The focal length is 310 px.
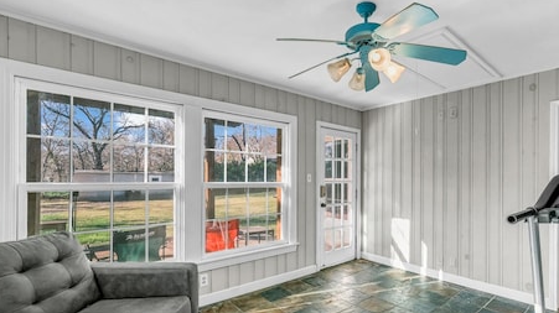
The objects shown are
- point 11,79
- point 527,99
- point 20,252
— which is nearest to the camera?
point 20,252

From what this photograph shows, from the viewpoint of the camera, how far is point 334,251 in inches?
168

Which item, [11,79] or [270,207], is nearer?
[11,79]

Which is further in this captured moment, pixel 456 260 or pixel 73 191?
pixel 456 260

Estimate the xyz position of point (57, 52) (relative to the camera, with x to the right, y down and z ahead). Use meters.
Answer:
(-1.61, -0.76, 2.61)

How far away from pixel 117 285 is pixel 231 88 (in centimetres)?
211

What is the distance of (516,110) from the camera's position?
297 cm

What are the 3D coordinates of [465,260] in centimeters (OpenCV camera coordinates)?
(220, 123, 327)

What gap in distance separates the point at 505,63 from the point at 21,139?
407 centimetres

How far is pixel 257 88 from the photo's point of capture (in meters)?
3.64

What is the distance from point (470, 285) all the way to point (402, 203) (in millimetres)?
1286

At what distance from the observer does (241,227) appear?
351 centimetres

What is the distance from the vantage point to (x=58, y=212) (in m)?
2.62

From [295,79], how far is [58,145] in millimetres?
2222

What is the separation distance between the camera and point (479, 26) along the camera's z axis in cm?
215

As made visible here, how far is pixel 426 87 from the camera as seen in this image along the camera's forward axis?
3.50 m

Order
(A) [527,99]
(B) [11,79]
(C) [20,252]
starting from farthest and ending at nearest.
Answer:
(A) [527,99] > (B) [11,79] > (C) [20,252]

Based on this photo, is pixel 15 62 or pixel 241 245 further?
pixel 241 245

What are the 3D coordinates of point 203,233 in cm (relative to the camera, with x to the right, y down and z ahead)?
(-73, 79, 320)

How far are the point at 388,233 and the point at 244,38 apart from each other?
3.16m

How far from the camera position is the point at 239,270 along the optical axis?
3375mm

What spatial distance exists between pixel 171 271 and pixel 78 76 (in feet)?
5.50

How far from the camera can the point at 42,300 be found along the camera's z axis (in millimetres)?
1843
